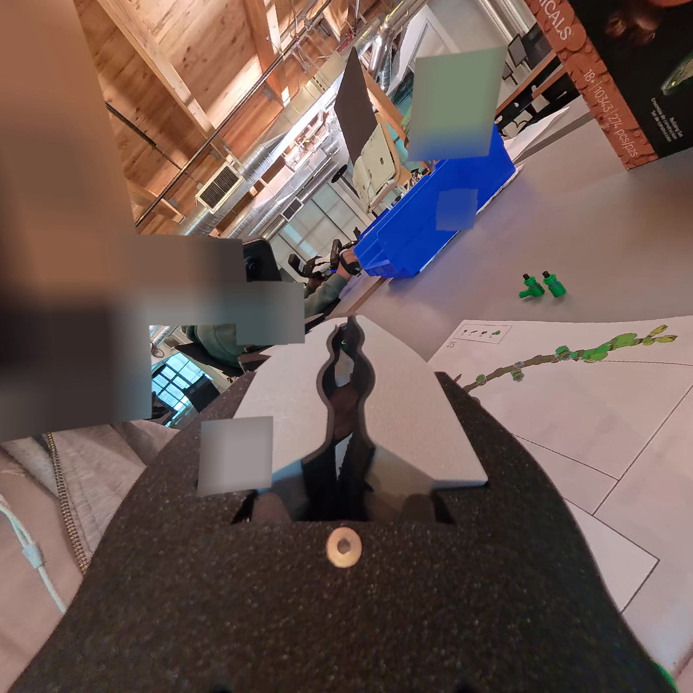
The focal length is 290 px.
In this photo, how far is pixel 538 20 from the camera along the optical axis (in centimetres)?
21.6

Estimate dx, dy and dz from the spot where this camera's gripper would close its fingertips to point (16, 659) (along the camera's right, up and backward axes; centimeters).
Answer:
(-16.4, -16.7, -0.2)

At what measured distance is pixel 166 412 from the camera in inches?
104.94

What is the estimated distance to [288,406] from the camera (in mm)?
81

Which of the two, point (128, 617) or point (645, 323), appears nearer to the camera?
point (128, 617)

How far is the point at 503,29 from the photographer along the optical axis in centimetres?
379.3

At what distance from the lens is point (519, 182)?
1.530ft

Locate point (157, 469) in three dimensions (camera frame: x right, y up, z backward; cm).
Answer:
(-4.3, -2.8, -6.5)

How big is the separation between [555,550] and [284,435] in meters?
0.059

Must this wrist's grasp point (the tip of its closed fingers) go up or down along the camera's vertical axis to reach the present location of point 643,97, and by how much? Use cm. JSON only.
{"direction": "up", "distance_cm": 16.4}

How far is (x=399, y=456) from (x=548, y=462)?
9.7 centimetres

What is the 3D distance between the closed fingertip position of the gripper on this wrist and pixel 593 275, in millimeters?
170

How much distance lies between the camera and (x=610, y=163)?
0.914 feet

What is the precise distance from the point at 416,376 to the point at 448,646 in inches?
2.44

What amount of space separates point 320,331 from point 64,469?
0.811 feet

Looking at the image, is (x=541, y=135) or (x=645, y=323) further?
(x=541, y=135)

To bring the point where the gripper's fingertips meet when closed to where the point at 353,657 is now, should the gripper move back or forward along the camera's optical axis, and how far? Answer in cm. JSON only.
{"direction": "back", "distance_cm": 10.5}

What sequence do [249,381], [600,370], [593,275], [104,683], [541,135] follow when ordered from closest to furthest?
[104,683] < [249,381] < [600,370] < [593,275] < [541,135]

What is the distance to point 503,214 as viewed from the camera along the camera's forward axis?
1.337 ft

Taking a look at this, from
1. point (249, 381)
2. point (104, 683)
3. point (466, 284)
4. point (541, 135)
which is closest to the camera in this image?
point (104, 683)

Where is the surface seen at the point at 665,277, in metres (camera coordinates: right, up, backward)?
(0.162, 0.035, -0.147)

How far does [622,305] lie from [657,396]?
2.52 inches

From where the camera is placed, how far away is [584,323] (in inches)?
6.48

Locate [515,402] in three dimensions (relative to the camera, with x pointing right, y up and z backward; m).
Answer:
(0.094, -0.031, -0.161)

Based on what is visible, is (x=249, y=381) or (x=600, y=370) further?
(x=600, y=370)

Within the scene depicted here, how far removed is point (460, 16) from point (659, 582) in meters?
6.135

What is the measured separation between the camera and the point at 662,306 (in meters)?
0.137
